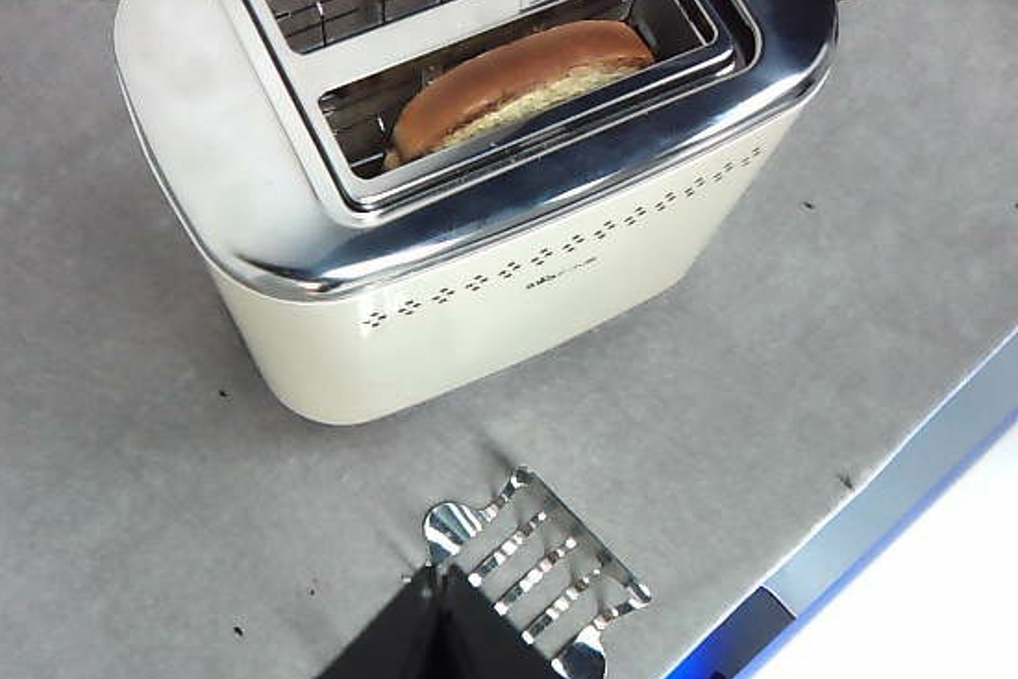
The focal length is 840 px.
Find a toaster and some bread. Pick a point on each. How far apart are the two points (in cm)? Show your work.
Toaster: pixel (378, 287), depth ≈ 28.1 cm
Bread: pixel (539, 71), depth ≈ 29.5 cm
Difference in the image plane ≈ 9.5 cm
Depth difference = 29.5 - 28.1 = 1.4 cm
Distance = √(difference in the image plane² + depth difference²) = √(9.5² + 1.4²) = 9.6 cm
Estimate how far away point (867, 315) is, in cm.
47.0
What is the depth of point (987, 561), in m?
0.436
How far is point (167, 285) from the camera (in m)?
0.459
